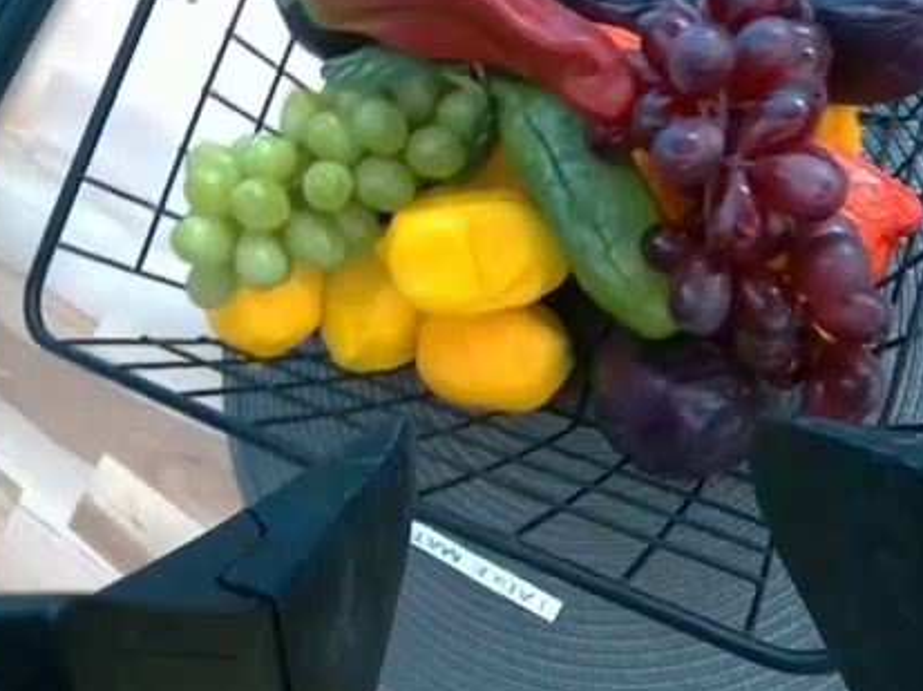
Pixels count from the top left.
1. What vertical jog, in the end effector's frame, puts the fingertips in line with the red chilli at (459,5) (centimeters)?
6.7 centimeters up.
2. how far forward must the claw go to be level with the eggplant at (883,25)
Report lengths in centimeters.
13.7 centimeters.
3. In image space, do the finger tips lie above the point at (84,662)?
Yes.
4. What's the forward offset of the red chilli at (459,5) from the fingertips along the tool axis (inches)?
5.3 inches.
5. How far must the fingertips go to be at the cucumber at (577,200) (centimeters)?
13.5 centimeters.
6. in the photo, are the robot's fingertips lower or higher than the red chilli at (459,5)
Lower.
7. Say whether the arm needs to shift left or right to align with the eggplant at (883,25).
Right.
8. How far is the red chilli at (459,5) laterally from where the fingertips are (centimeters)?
2.9 centimeters left.
